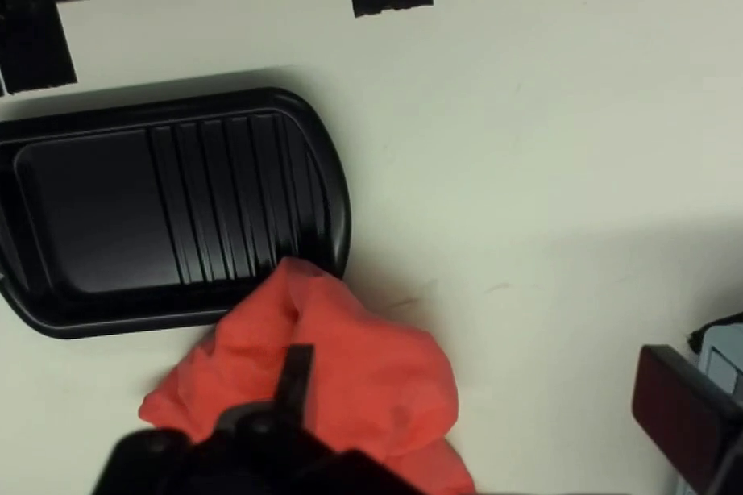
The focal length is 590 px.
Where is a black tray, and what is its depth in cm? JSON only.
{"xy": [145, 204], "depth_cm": 42.1}
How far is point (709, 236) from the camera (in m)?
0.415
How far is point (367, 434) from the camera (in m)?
0.392
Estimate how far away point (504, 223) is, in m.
0.418
